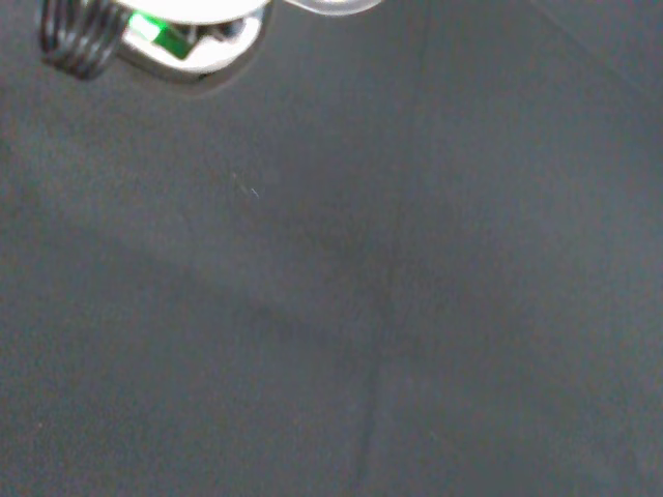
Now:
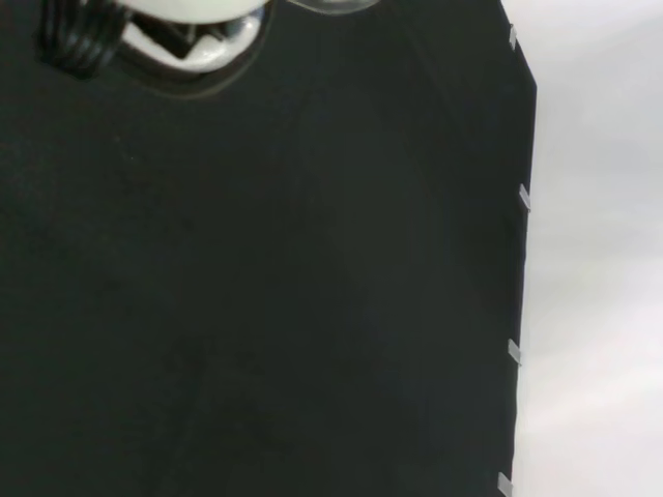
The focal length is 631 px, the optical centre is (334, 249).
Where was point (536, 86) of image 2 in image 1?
out of view
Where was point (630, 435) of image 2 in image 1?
out of view
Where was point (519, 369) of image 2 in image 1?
out of view
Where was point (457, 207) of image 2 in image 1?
[637, 155]
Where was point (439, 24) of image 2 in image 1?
out of view
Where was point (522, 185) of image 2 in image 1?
out of view
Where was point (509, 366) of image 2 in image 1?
out of view
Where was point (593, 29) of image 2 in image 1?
out of view
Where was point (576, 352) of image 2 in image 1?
out of view
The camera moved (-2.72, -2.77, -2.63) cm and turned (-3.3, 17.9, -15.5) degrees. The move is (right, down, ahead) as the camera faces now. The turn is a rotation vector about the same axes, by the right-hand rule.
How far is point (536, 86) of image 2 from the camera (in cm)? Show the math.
In image 1: out of view, so can't triangulate
Depth by eye ≈ 102.8 cm
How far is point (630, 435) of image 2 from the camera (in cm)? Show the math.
In image 1: out of view, so can't triangulate
Depth by eye ≈ 68.5 cm
